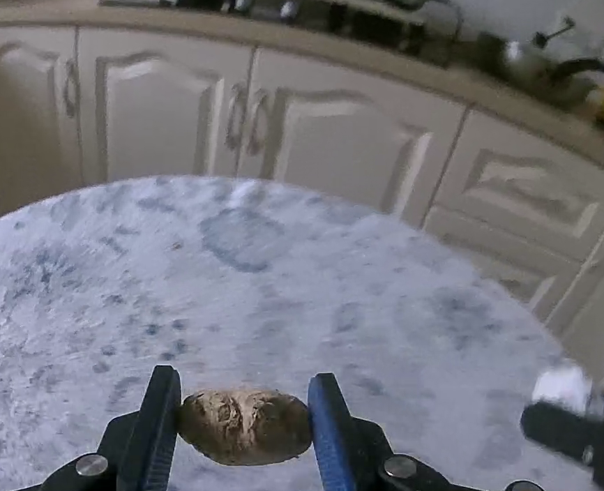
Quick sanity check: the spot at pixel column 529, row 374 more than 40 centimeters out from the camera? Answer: no
